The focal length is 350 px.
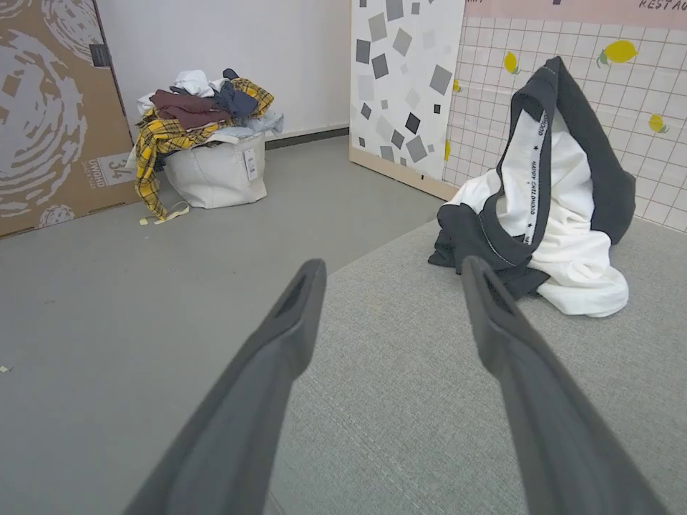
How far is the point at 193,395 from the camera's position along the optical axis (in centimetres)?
67.1

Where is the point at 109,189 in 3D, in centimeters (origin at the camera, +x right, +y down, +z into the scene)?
(-81.5, -24.1, 127.7)

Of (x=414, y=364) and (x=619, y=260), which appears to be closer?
(x=414, y=364)

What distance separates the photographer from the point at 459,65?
107.8 cm

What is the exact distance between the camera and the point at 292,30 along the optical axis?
1.622 metres

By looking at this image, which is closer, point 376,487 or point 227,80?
point 376,487

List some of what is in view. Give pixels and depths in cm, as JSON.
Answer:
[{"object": "cardboard panel", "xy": [10, 115], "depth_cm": 101.2}, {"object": "garment", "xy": [552, 207], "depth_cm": 32.2}]

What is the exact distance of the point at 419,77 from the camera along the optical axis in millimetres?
1204

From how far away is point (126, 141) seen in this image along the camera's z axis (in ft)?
4.032

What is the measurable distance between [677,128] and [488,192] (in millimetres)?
778

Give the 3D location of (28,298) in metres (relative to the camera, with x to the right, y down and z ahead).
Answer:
(-0.792, 0.103, 0.931)

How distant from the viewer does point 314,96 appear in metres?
1.855

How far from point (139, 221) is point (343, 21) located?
1366mm

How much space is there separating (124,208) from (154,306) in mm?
641

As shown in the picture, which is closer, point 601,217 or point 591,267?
point 591,267

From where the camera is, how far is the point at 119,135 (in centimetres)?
121.0

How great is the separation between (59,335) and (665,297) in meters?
1.080

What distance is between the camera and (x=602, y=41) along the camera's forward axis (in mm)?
763
